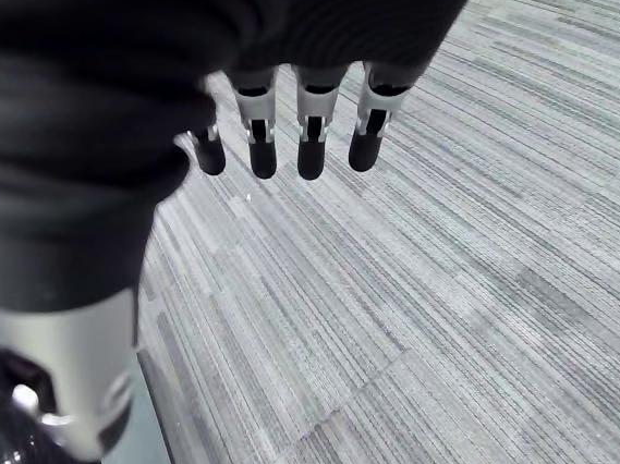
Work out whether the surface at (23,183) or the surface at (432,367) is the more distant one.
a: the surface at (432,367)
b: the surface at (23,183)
a
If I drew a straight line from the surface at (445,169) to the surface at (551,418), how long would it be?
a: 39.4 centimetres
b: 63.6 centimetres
a
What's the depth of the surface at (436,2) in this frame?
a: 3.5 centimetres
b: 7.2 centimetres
b
